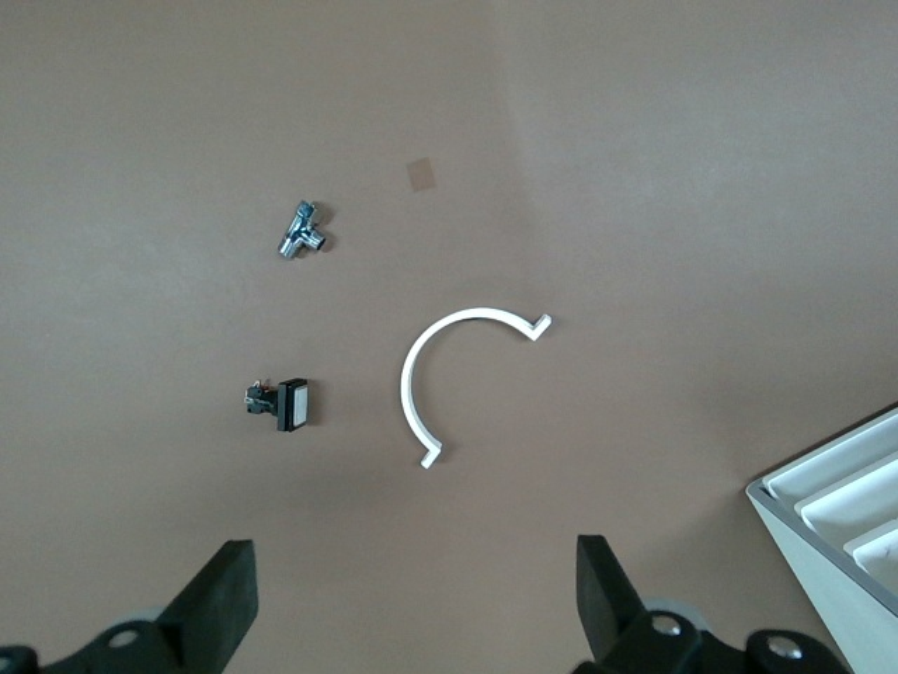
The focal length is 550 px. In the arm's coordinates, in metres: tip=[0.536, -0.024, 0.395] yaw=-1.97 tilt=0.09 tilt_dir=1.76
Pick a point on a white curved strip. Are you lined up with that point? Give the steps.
White curved strip: pixel (409, 374)
Going straight down, the gripper lands at: (471, 350)
Gap right in the image ~ -0.062 m
Gap up in the image ~ -0.021 m
Image right, in the arm's axes = (cos(yaw), sin(yaw)) = (cos(-1.97), sin(-1.97)) = (-0.389, -0.921)
Image up, in the arm's axes = (-sin(yaw), cos(yaw)) = (0.921, -0.389)
Move = gap right * image right + gap up * image up = -0.062 * (-0.389, -0.921) + (-0.021) * (0.921, -0.389) = (0.005, 0.065) m
Target = tip + move = (0.536, -0.024) + (0.005, 0.065) = (0.541, 0.041) m
Distance to move = sqrt(0.005**2 + 0.065**2) = 0.065 m
Lined up (within 0.02 m)? 0.065 >= 0.02, so no
